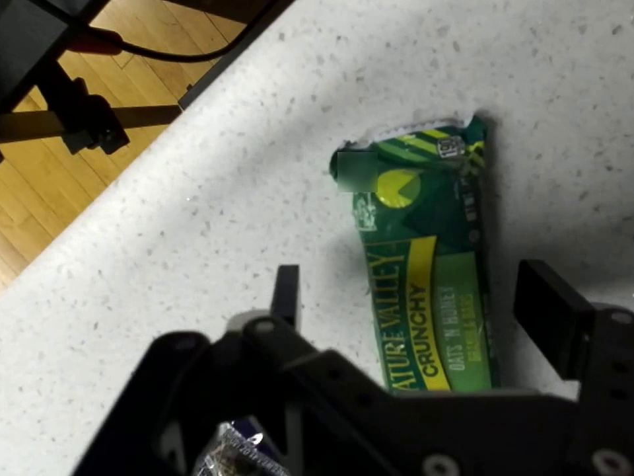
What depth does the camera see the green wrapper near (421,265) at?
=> Approx. 0.159 m.
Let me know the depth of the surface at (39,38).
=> Approx. 0.276 m.
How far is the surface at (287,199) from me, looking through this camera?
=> Approx. 0.185 m.
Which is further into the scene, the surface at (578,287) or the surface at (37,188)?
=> The surface at (37,188).
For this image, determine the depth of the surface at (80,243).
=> Approx. 0.209 m.
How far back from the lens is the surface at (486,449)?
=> Approx. 0.084 m.
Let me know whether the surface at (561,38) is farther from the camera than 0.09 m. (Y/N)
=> Y.
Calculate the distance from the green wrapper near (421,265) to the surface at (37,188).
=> Approx. 1.423 m.
